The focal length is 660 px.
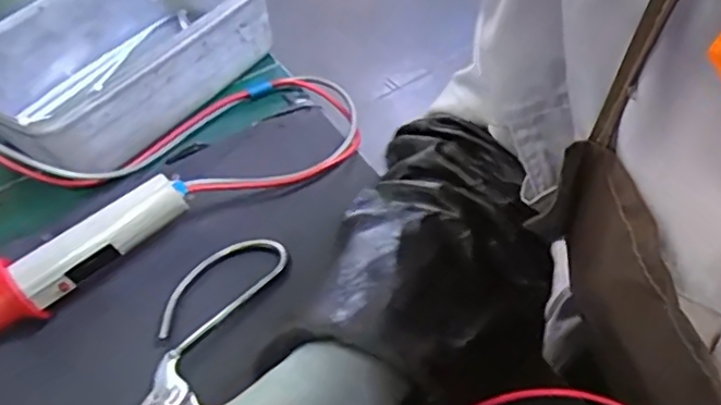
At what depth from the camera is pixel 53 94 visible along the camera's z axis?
59.4cm

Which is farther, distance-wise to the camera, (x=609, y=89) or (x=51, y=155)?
(x=51, y=155)

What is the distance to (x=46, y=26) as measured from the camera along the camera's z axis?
576 mm

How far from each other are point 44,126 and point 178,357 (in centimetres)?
18.5

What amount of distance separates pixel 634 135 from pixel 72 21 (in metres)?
0.523

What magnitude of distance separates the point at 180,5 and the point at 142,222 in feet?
0.966

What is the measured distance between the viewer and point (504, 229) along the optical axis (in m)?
0.314

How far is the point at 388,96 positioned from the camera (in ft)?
5.559

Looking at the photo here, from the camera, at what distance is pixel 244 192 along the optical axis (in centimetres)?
47.5

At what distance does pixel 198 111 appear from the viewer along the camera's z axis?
21.35 inches

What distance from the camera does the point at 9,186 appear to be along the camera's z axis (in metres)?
0.530

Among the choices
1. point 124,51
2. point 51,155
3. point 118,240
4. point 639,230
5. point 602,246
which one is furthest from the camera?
point 124,51

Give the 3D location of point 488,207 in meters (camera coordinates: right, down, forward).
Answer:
(0.062, 0.002, 0.310)

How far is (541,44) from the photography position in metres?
0.256

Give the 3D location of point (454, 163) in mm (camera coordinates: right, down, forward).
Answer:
(47, -19, 323)

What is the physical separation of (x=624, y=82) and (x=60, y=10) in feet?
1.670

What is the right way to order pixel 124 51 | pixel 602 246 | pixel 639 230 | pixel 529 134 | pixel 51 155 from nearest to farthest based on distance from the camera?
pixel 639 230
pixel 602 246
pixel 529 134
pixel 51 155
pixel 124 51

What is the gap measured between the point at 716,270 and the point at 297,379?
0.454ft

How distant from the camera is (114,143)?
0.506m

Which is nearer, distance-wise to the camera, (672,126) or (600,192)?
(672,126)

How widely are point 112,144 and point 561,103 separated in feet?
1.154

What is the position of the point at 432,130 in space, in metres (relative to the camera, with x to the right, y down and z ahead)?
(0.040, -0.039, 0.351)

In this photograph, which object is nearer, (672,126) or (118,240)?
(672,126)
